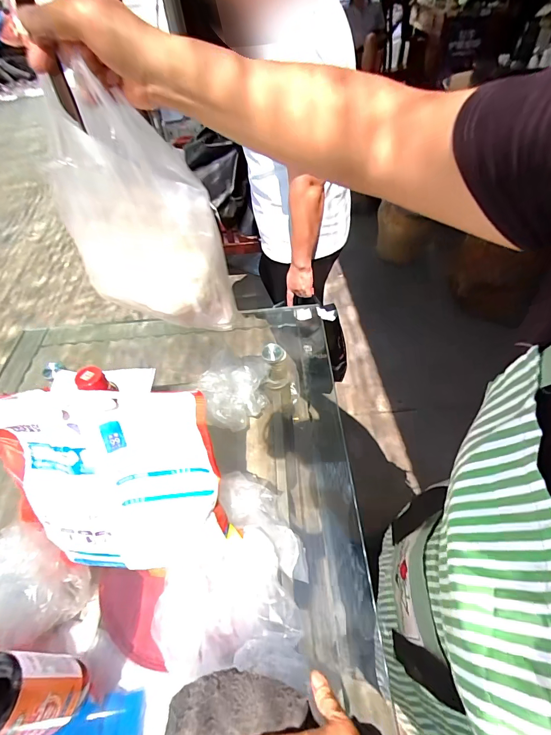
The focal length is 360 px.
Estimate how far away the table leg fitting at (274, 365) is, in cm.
85.4
